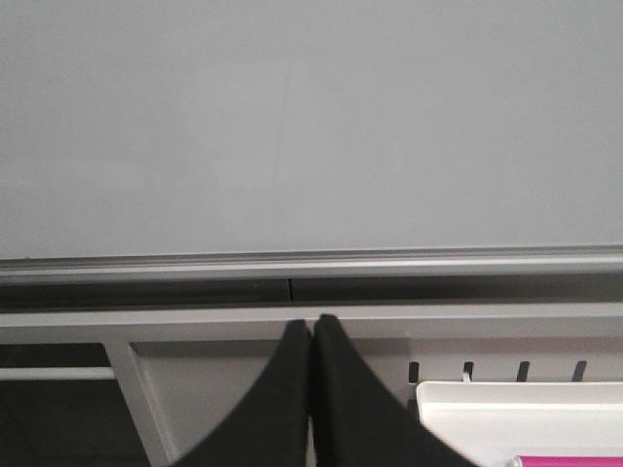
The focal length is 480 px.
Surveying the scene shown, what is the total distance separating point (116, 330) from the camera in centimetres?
35.0

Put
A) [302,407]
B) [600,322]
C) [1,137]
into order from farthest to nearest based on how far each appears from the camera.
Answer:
[600,322], [1,137], [302,407]

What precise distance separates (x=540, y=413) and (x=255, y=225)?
25.5 cm

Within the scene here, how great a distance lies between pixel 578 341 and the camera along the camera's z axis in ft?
1.137

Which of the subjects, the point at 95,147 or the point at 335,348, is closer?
the point at 335,348

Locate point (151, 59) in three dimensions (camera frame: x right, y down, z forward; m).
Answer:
(-0.088, -0.088, 0.258)

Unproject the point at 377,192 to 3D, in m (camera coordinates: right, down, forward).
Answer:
(0.038, -0.019, 0.291)

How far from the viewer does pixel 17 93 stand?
0.885 ft

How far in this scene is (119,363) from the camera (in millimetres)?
366

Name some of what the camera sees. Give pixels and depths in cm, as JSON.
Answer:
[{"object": "white tray", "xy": [516, 419], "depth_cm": 35.5}, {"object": "whiteboard", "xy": [311, 117], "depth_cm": 27.0}]

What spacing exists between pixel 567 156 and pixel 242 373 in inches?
10.84

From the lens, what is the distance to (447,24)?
9.57 inches

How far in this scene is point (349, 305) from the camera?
34.2 cm

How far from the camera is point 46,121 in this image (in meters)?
0.277

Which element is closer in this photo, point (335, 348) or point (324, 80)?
point (335, 348)

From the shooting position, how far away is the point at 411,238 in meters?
0.306

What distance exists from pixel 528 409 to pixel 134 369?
300 mm

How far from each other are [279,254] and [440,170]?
11.5 cm
